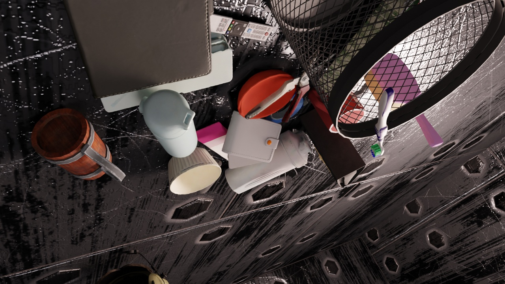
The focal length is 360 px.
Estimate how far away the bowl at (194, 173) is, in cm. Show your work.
Opposite edges: (169, 187), (220, 166)
Actual size ≈ 11.9 cm
Apparent size = √((220 − 169)² + (187 − 166)²) = 55 px
Depth = focal length × actual size / apparent size = 360 × 11.9 / 55 = 77.9 cm
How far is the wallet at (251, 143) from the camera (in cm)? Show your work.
Opposite edges: (254, 119), (240, 167)
Actual size ≈ 10.4 cm
Apparent size = √((254 − 240)² + (167 − 119)²) = 50 px
Depth = focal length × actual size / apparent size = 360 × 10.4 / 50 = 74.9 cm
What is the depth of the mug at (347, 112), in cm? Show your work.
Opposite edges: (310, 89), (337, 132)
Actual size ≈ 10.9 cm
Apparent size = √((337 − 310)² + (132 − 89)²) = 51 px
Depth = focal length × actual size / apparent size = 360 × 10.9 / 51 = 76.9 cm
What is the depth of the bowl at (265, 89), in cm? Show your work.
Opposite edges: (238, 94), (294, 94)
Actual size ≈ 10.5 cm
Apparent size = 294 − 238 = 56 px
Depth = focal length × actual size / apparent size = 360 × 10.5 / 56 = 67.5 cm
